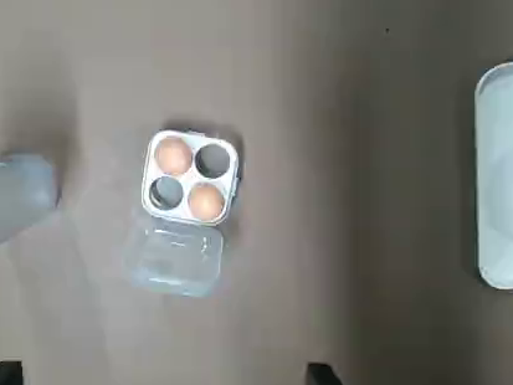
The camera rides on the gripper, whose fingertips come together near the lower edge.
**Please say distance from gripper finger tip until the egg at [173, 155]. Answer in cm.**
40.7

